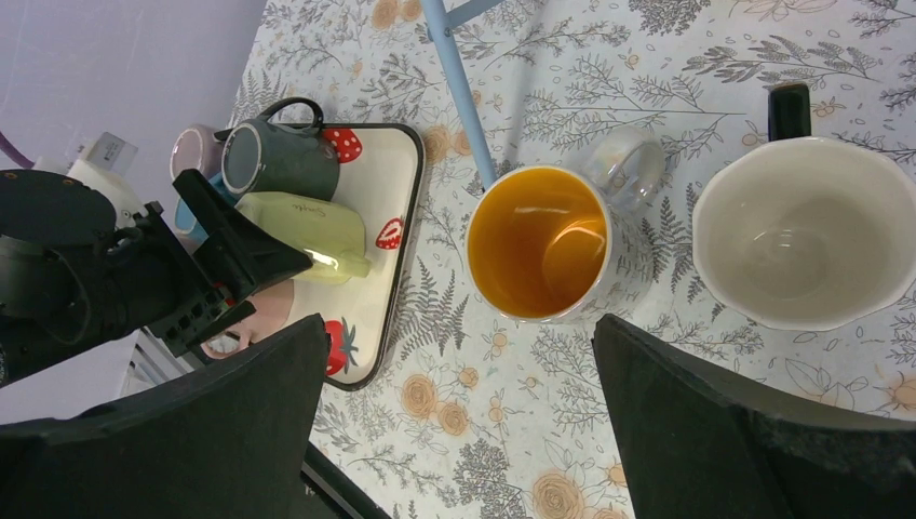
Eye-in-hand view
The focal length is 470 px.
If the camera moved only as far as the black handle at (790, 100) is away, would it still fall short of the pale green mug at (315, 226)?
Answer: yes
If the pink mug at (271, 302) had been mistakenly moved to exactly where the black handle is, which way would it need to go back in the image, right or left?
Answer: left
If the black handle is towed to the right on screen, is it being pulled toward the pale green mug at (315, 226)?
Answer: no
Hooking the pale green mug at (315, 226) and towing it leftward across the picture would take it which way, away from the centre or toward the centre?
Answer: away from the centre
Moving at the same steady speed straight from the camera, which could the gripper reach last, the black handle or the pale green mug at (315, 226)?
Answer: the pale green mug
